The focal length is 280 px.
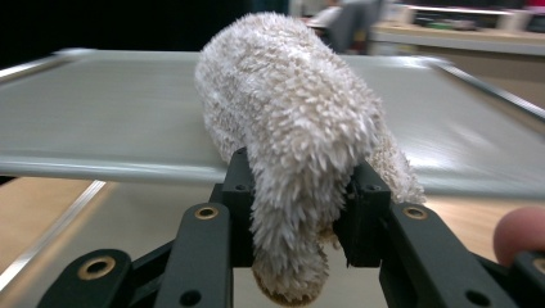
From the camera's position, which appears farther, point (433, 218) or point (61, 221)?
point (61, 221)

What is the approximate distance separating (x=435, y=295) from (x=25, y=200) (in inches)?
21.05

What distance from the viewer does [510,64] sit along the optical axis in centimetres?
125.6

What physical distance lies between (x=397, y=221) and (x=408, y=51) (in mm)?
1548

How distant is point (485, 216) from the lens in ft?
1.266

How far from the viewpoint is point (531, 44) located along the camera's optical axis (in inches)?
46.93

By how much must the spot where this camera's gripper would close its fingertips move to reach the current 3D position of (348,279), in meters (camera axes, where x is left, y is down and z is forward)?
(-0.075, 0.130, 0.190)

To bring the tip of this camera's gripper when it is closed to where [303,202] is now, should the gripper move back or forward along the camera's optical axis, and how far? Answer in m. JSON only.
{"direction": "back", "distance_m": 0.038}

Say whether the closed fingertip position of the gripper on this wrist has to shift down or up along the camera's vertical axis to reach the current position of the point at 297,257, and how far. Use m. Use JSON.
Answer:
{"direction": "down", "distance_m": 0.022}

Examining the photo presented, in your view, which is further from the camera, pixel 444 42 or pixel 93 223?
pixel 444 42

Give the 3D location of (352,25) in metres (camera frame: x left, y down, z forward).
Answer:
(-0.871, -1.389, 2.998)

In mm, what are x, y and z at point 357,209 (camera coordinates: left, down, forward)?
(-23, 15, 74)

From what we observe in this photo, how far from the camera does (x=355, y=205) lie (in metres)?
0.075

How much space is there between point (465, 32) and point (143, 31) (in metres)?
1.514

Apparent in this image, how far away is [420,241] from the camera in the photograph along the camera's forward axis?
60 millimetres

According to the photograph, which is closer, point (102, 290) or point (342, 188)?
point (102, 290)

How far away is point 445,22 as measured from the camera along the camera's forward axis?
140.6cm

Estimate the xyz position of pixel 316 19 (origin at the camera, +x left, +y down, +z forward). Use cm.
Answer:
(-45.3, -135.2, 280.9)

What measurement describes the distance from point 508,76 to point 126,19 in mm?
1723

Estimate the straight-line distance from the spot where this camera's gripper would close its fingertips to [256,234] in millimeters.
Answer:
42

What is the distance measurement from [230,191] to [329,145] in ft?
0.094

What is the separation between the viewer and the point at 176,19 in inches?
54.09

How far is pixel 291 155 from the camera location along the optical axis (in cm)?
7.1

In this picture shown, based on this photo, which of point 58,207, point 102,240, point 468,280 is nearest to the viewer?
point 468,280

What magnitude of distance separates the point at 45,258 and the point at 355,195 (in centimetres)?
39.6

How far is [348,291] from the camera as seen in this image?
0.951 ft

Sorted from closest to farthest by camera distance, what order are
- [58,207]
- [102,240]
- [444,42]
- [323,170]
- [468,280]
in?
[468,280] < [323,170] < [102,240] < [58,207] < [444,42]
